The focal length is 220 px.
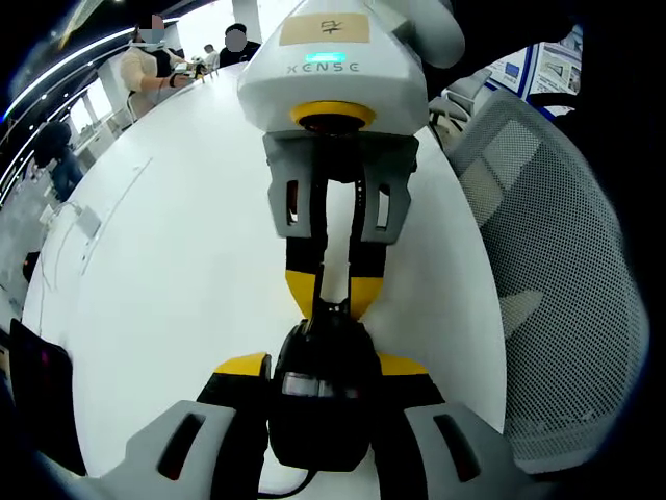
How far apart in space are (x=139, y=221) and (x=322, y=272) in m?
0.306

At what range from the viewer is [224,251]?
0.686 feet

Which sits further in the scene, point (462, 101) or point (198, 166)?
point (462, 101)

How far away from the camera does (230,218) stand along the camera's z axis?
23.2 centimetres

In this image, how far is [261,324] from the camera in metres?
0.171

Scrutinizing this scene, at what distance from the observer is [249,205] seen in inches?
9.51

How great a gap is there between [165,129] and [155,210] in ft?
1.399

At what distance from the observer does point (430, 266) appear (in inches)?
7.70

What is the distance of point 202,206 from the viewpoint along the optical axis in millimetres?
247

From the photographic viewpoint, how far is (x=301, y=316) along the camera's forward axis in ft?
0.574

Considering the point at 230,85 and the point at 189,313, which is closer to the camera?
the point at 189,313

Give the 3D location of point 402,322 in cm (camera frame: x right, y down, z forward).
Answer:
(6.2, 5.7, 17.0)

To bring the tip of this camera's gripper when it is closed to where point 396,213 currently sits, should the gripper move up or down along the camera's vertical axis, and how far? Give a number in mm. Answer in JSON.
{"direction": "up", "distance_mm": 82}

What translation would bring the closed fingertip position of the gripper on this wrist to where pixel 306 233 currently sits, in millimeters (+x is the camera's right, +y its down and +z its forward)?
(-17, -71, 20)

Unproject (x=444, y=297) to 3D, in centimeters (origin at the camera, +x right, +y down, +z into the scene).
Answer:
(10.7, 4.0, 17.9)

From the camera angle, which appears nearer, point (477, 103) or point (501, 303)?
point (501, 303)

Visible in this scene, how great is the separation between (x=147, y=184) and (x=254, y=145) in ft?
0.736

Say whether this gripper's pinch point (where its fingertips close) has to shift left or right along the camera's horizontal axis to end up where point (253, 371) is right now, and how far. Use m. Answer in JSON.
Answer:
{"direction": "left", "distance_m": 0.036}

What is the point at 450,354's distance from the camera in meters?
0.152

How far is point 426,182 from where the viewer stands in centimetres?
25.7

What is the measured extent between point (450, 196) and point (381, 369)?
0.240 m

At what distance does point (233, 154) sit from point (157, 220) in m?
0.157

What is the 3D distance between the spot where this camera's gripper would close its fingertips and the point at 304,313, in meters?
0.050

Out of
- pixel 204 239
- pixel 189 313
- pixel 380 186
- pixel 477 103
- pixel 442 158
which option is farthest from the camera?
pixel 477 103

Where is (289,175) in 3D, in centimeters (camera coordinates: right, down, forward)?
(-2.3, -4.6, 12.3)

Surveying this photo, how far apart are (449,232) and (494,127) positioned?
7.05 inches

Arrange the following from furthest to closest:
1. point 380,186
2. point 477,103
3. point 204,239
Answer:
point 477,103 > point 204,239 > point 380,186
